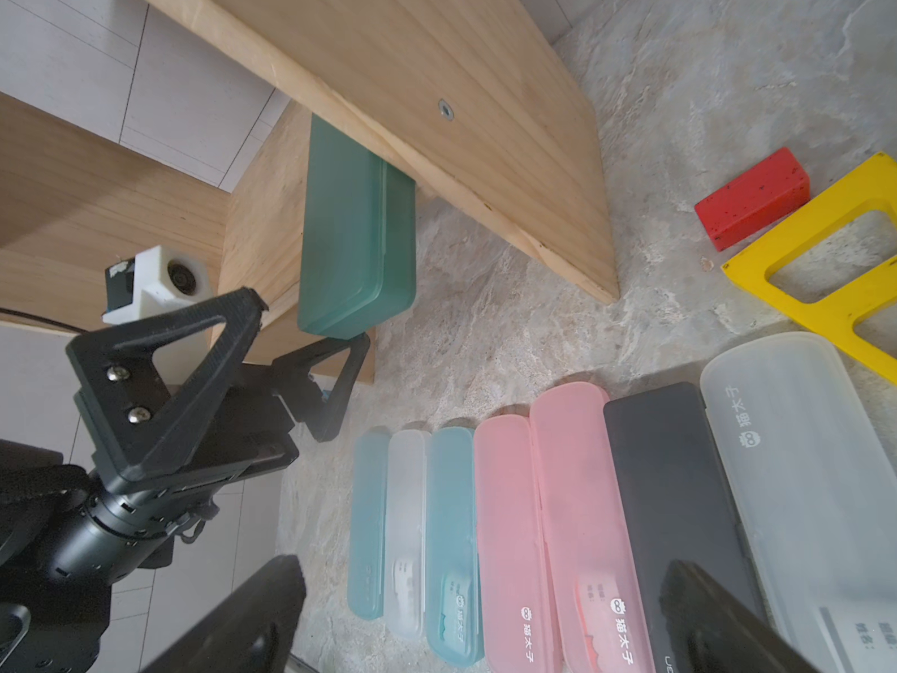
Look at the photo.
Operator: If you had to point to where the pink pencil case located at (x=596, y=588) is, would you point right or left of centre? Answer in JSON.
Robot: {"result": "right"}
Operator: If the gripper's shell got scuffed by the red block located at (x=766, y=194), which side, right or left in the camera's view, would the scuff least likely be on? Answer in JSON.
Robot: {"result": "left"}
